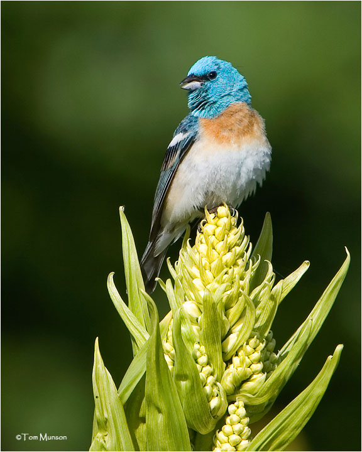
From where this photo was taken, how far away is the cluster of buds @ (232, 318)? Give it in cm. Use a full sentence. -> The distance from the camera to the cluster of buds @ (232, 318) is 43.6 centimeters.
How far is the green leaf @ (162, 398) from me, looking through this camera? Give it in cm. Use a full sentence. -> From the lens, the green leaf @ (162, 398) is about 40.8 centimeters away.
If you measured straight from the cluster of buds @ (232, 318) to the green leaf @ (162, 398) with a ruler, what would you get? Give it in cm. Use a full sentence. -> The real-world distance between the cluster of buds @ (232, 318) and the green leaf @ (162, 398) is approximately 6.1 centimeters.
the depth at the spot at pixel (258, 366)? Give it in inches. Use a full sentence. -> Along the camera's viewing axis, the spot at pixel (258, 366) is 16.7 inches out.
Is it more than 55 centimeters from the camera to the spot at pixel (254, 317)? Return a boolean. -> false
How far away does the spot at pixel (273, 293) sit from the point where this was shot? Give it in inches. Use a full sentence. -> Looking through the camera, the spot at pixel (273, 293) is about 17.6 inches away.
